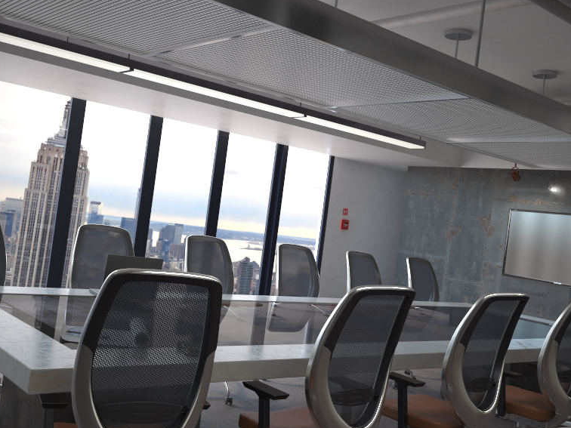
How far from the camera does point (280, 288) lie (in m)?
6.06

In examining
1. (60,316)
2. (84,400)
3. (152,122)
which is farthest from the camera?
(152,122)

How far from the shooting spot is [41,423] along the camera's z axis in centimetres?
303

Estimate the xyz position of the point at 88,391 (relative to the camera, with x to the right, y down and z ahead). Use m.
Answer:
(-0.64, 0.58, 2.17)

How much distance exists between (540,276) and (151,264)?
661 cm

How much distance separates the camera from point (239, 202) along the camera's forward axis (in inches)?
399

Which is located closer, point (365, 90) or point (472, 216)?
point (365, 90)

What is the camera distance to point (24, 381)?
2306 millimetres

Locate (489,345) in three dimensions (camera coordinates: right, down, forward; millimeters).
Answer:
(1076, 696, 3642)

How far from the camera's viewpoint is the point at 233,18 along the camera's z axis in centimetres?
322

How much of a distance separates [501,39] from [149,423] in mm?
5405

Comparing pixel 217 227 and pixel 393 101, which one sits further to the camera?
pixel 217 227

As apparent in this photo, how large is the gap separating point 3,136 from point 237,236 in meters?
3.79

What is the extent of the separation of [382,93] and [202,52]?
51.5 inches

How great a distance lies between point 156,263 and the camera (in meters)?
4.22

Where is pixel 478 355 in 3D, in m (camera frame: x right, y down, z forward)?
(1.01, 0.74, 3.60)

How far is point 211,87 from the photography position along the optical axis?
603 centimetres

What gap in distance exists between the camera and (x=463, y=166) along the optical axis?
34.2 ft

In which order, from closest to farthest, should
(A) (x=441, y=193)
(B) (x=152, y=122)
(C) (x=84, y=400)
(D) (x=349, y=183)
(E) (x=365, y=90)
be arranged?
(C) (x=84, y=400)
(E) (x=365, y=90)
(B) (x=152, y=122)
(A) (x=441, y=193)
(D) (x=349, y=183)

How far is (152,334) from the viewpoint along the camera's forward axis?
2293 millimetres

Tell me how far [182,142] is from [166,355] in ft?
23.9

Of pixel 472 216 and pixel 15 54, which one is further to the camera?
pixel 472 216

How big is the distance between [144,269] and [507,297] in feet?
6.54
